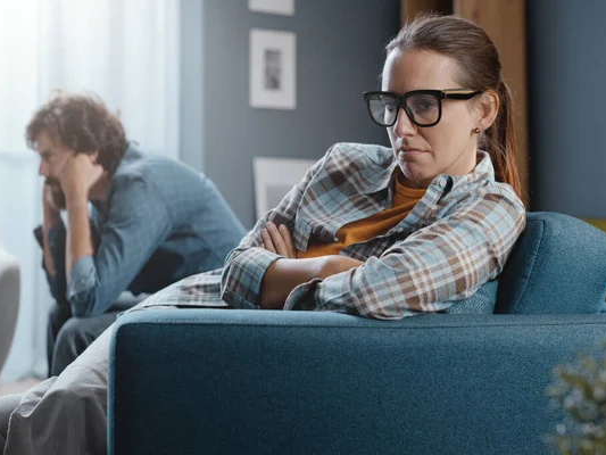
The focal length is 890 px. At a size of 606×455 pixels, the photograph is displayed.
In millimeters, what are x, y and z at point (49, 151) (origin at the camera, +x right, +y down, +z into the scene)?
(-918, -274, 3232)

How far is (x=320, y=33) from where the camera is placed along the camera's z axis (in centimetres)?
500

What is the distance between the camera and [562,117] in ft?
13.8

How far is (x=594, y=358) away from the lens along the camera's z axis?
4.74 feet

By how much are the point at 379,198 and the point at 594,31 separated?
8.42 ft

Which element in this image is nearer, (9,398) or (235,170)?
(9,398)

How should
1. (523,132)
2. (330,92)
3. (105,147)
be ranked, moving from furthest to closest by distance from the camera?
1. (330,92)
2. (523,132)
3. (105,147)

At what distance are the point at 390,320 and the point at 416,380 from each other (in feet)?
0.34

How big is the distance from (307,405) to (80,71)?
3.51 meters

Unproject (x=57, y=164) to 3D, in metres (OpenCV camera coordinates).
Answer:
(-0.89, -0.23, 3.22)

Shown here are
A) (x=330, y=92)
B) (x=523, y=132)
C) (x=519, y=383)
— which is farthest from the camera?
(x=330, y=92)

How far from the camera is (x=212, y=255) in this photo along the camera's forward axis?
298 centimetres

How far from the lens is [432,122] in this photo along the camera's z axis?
1684 millimetres

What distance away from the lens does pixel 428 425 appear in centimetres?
137

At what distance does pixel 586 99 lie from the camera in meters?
4.07

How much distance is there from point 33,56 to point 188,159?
0.95m

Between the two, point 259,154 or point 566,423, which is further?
point 259,154

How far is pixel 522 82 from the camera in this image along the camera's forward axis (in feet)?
13.9

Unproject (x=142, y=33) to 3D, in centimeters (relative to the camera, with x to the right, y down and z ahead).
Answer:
(-83, -101, 463)

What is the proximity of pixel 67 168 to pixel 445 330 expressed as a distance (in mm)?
2132

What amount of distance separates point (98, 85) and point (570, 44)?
7.60 feet

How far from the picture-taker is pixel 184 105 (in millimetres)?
4833

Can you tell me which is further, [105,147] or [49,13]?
[49,13]
